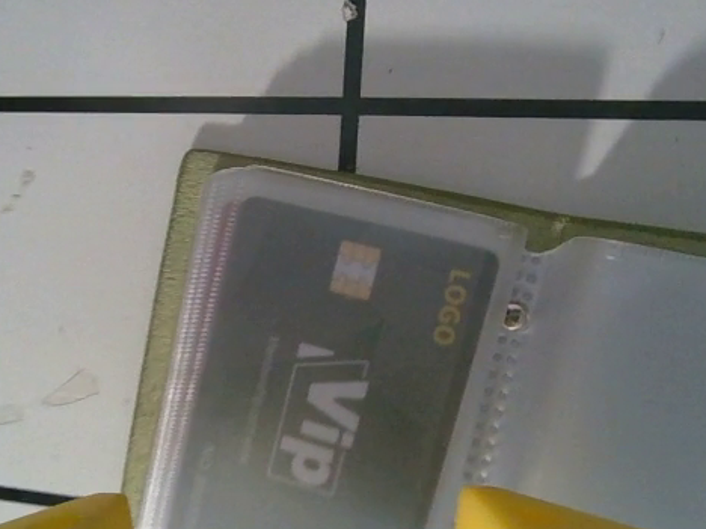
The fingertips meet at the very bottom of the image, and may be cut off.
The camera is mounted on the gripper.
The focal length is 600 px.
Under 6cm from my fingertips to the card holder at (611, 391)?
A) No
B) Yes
A)

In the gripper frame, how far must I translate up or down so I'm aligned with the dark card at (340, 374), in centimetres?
Up: 0.4cm.

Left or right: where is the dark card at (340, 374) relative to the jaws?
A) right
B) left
A)

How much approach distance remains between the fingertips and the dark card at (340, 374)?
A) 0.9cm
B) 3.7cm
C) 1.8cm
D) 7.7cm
B)

